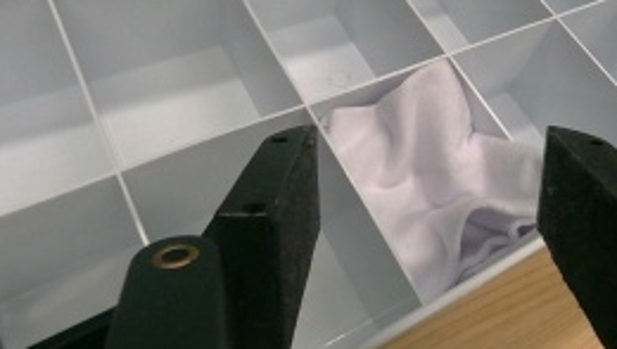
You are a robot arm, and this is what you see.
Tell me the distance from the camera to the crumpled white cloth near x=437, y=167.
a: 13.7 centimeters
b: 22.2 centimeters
b
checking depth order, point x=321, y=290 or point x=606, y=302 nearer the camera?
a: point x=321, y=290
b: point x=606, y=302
b
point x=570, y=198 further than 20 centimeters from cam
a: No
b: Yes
a
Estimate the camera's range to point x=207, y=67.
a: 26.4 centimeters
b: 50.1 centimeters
a
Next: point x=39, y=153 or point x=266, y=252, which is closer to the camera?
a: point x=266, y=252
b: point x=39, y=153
a
